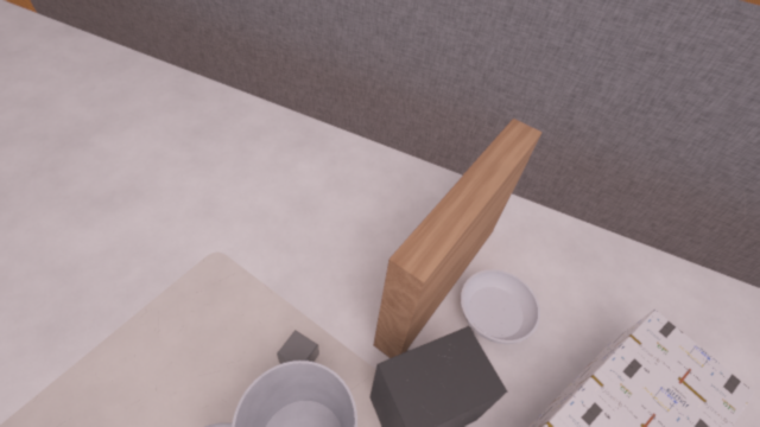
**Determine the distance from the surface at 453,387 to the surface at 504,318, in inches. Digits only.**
6.2

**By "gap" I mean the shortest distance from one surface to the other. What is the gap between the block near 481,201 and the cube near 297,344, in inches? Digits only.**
2.1

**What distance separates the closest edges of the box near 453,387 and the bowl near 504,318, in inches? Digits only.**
1.6

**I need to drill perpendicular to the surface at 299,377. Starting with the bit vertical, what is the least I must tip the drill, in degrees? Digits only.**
85

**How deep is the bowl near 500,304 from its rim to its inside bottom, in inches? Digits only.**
0.7

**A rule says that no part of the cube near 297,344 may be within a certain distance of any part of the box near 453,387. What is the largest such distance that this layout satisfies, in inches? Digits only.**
2.5

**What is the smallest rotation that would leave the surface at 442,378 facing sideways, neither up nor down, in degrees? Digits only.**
90

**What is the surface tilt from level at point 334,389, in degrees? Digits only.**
86

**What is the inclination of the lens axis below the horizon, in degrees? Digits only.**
51

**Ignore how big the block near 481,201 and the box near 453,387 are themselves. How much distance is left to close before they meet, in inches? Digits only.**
0.7

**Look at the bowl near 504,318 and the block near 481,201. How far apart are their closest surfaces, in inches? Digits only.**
0.4

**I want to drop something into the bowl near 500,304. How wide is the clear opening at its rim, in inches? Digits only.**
3.1

